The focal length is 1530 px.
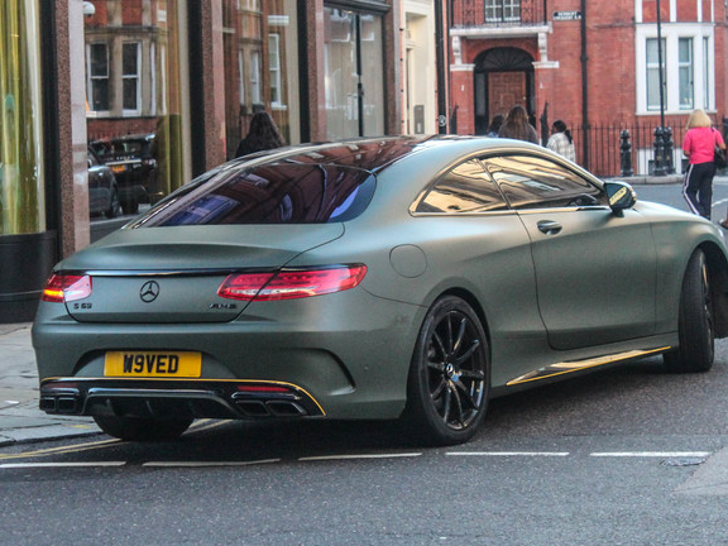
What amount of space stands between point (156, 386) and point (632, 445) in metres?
2.13

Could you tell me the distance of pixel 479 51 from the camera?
48603 mm

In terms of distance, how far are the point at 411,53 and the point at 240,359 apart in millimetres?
20965

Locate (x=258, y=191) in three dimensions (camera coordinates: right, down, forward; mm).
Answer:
(-492, -380, 7139)

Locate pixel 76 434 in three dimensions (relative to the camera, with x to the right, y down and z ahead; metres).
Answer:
(-1.48, 0.83, 7.88)

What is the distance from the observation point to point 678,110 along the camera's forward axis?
153 ft

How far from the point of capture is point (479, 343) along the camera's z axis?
7.11 m

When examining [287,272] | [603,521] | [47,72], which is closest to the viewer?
[603,521]

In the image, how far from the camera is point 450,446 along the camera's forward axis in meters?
6.95

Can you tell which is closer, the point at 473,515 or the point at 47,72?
the point at 473,515

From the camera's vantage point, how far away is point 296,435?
7.52 meters

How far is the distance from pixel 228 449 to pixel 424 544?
231 cm

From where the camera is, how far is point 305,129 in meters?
20.6

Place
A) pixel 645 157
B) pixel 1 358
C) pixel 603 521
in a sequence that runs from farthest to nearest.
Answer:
pixel 645 157, pixel 1 358, pixel 603 521

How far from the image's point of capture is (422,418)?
6.75 m

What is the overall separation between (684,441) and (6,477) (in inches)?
118

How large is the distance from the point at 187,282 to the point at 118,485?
0.90 meters

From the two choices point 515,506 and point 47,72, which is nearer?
point 515,506

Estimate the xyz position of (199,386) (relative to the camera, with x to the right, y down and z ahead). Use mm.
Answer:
(-693, 475, 6440)

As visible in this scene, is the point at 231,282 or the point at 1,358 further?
the point at 1,358

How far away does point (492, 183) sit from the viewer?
7701 millimetres

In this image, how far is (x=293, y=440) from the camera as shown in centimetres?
738

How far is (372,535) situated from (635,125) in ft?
141
